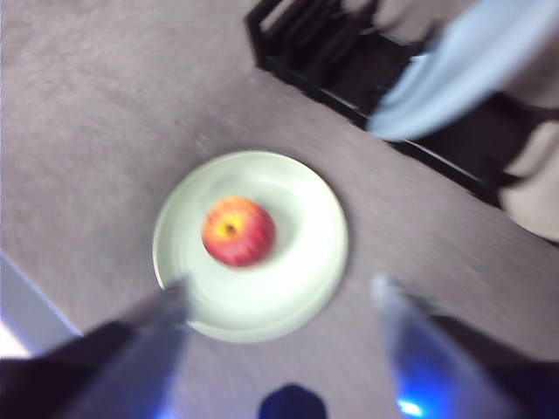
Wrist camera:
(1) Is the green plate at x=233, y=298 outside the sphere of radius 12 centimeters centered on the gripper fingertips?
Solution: Yes
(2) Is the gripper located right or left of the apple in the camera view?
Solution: right
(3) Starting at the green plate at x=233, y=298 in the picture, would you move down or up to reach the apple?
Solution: up
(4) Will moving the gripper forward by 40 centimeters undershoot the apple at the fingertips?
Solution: No
